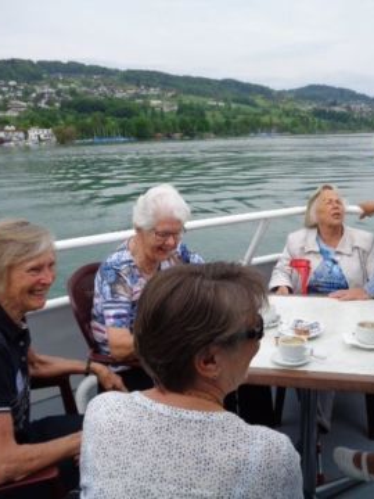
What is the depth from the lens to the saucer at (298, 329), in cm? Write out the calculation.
Edge pixels: (279, 325), (322, 331)
Actual size across the view ≈ 14.2 cm
Apparent size = √((322 − 279)² + (331 − 325)²) = 43 px
Focal length ≈ 520 px
Distance from the camera = focal length × actual size ÷ apparent size = 520 × 14.2 ÷ 43 = 171.7 cm
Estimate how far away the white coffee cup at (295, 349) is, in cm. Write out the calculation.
Edge pixels: (277, 348), (309, 348)
Actual size across the view ≈ 9.1 cm
Apparent size = 309 − 277 = 32 px
Distance from the camera = focal length × actual size ÷ apparent size = 520 × 9.1 ÷ 32 = 147.9 cm
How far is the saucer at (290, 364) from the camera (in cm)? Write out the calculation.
Edge pixels: (271, 358), (308, 363)
Actual size across the view ≈ 10.5 cm
Apparent size = √((308 − 271)² + (363 − 358)²) = 37 px
Distance from the camera = focal length × actual size ÷ apparent size = 520 × 10.5 ÷ 37 = 147.6 cm
